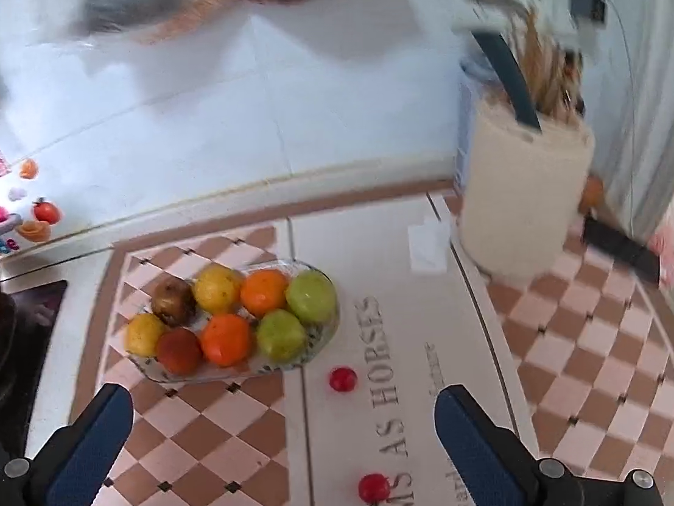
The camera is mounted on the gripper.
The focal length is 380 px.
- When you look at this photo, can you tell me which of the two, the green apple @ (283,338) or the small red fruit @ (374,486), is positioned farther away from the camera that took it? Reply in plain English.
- Checking the green apple @ (283,338) against the small red fruit @ (374,486), the farther from the camera turns out to be the green apple.
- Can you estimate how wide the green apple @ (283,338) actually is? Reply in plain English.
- The green apple @ (283,338) has a width of 5.5 cm.
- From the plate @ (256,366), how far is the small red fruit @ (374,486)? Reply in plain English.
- Going straight from the plate @ (256,366) to the small red fruit @ (374,486) covers 19.1 cm.
